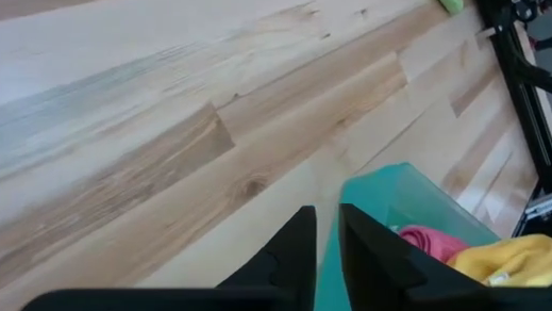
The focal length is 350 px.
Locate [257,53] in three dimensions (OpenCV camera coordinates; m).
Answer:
(-0.015, -0.089, 0.304)

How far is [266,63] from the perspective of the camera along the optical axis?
0.308m

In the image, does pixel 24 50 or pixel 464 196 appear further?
pixel 464 196

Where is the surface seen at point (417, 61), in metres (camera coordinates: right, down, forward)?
(0.189, -0.125, 0.450)

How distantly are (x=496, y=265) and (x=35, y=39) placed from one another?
15.61 inches

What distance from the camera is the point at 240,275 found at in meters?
0.064

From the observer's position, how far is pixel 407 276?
2.37 inches

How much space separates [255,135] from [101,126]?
115 mm

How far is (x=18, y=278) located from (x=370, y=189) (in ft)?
0.855

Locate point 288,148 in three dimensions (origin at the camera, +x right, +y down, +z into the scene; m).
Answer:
(0.012, -0.006, 0.309)

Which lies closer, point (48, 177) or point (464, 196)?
point (48, 177)

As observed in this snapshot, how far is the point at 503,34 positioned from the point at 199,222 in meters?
0.625

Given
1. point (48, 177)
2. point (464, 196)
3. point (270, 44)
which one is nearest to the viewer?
point (48, 177)

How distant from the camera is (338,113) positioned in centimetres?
35.1

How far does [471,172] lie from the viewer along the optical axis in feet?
1.629

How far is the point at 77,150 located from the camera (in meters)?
0.217

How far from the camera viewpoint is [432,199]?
357 mm

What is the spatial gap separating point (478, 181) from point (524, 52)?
352 millimetres

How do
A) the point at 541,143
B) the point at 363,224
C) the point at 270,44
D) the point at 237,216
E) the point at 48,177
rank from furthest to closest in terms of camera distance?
1. the point at 541,143
2. the point at 270,44
3. the point at 237,216
4. the point at 48,177
5. the point at 363,224

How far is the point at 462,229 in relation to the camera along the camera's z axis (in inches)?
14.62

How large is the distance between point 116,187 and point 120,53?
9.1 cm

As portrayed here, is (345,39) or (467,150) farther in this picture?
(467,150)

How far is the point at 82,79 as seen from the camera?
8.82 inches
